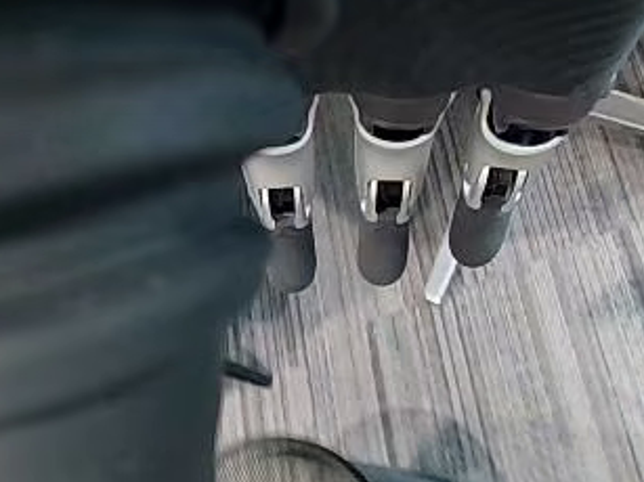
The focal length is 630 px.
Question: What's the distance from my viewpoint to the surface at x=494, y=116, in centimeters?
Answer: The depth is 12.5 cm.

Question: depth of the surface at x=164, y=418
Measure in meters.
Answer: 0.072 m.

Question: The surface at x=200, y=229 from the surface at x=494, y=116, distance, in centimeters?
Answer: 7.6 cm

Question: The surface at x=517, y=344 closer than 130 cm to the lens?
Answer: Yes

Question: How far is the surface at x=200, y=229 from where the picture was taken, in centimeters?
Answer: Approximately 7.0 cm.

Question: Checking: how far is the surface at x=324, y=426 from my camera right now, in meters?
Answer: I'd say 0.746 m.

